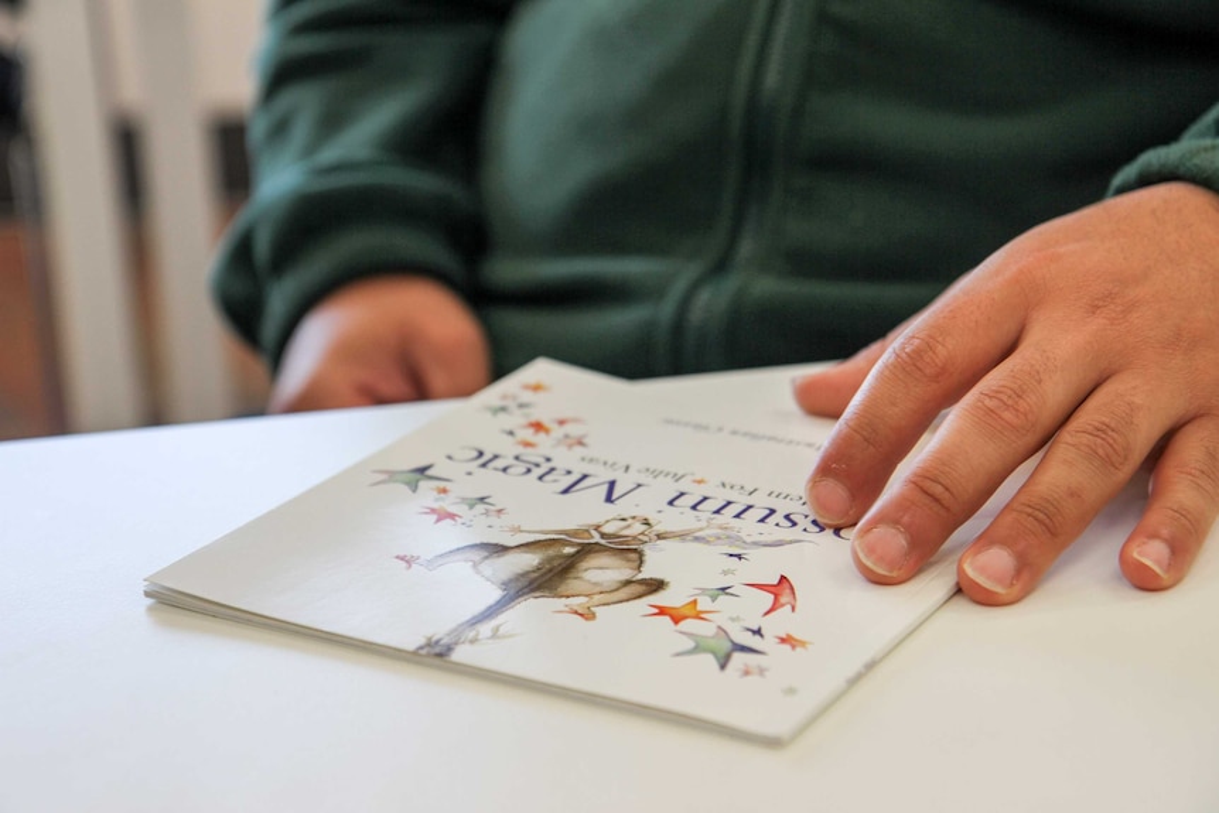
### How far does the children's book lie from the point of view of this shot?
Approx. 521 mm

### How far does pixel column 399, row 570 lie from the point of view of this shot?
Approx. 511 mm

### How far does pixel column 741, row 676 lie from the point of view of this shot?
Approx. 454 mm

